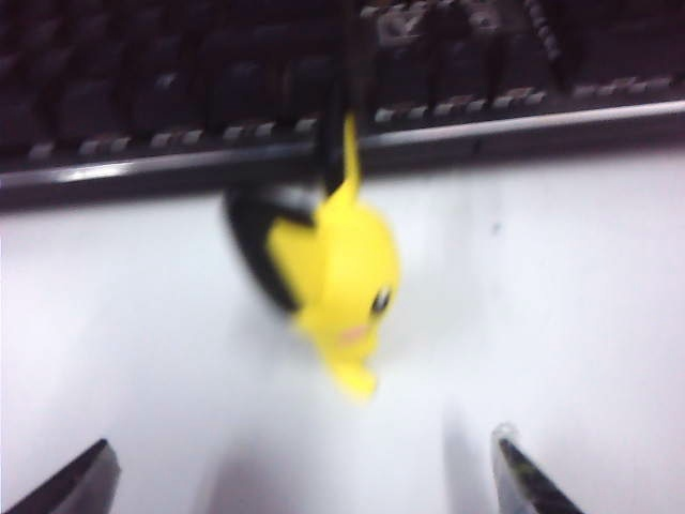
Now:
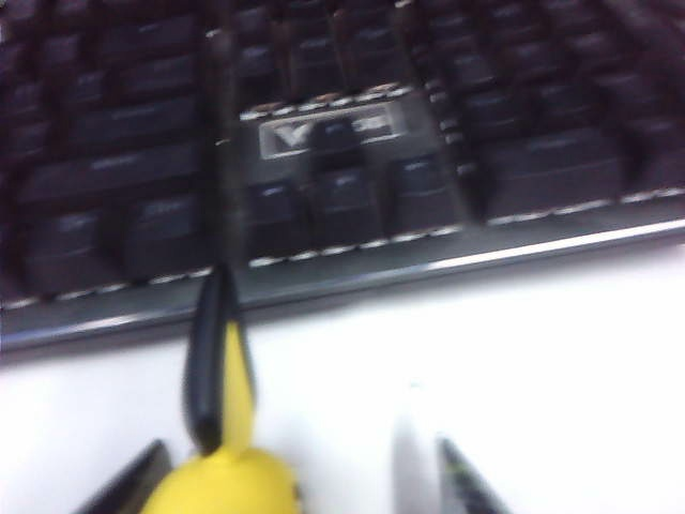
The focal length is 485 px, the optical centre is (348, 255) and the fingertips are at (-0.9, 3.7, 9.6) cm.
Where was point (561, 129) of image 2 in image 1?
[640, 16]
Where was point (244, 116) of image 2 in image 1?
[364, 9]
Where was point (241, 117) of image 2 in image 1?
[362, 9]
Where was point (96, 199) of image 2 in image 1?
[258, 54]
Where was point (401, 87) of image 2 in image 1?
out of view
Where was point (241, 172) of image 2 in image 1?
[362, 53]
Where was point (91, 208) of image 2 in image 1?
[255, 60]
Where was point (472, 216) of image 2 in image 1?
[559, 87]
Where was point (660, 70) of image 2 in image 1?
out of view
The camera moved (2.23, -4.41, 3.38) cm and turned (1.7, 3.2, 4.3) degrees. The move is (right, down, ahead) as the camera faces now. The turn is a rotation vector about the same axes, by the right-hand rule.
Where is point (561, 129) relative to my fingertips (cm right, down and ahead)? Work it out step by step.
In image 1: (640, 16)
Lens distortion: small
Corrected for the turn = (640, 16) rotated by (-1.7, -3.2, -4.3) degrees = (583, 21)
Parallax in y = 21 - 129 = -108 px
Pixels from centre = 21 - 255 = -234 px
Depth = (focal length * move down - pixels from centre * move ahead) / parallax = (485 * (-4.41) - (-234) * 3.38) / (-108) = (-2138.85 - (-790.92)) / (-108) = -1347.93 / (-108) = 12.5 cm
Right of the camera = (x - centre x) * depth / focal length = (561 - 348) * 12.5 / 485 = 5.5 cm
Down from the camera = (y - centre y) * depth / focal length = (129 - 255) * 12.5 / 485 = -3.2 cm
From the fingertips = (right, down, depth) - fingertips = (5.5, -3.2, 12.5) - (-0.9, 3.7, 9.6) = (6.4, -6.9, 2.9) cm
Between the fingers? no
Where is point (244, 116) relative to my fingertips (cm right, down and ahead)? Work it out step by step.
In image 1: (364, 9)
Lens distortion: small
Corrected for the turn = (364, 9) rotated by (-1.7, -3.2, -4.3) degrees = (319, 27)
Parallax in y = 27 - 116 = -89 px
Pixels from centre = 27 - 255 = -228 px
Depth = (focal length * move down - pixels from centre * move ahead) / parallax = (485 * (-4.41) - (-228) * 3.38) / (-89) = (-2138.85 - (-770.64)) / (-89) = -1368.21 / (-89) = 15.4 cm
Right of the camera = (x - centre x) * depth / focal length = (244 - 348) * 15.4 / 485 = -3.3 cm
Down from the camera = (y - centre y) * depth / focal length = (116 - 255) * 15.4 / 485 = -4.4 cm
From the fingertips = (right, down, depth) - fingertips = (-3.3, -4.4, 15.4) - (-0.9, 3.7, 9.6) = (-2.4, -8.1, 5.8) cm
Between the fingers? no
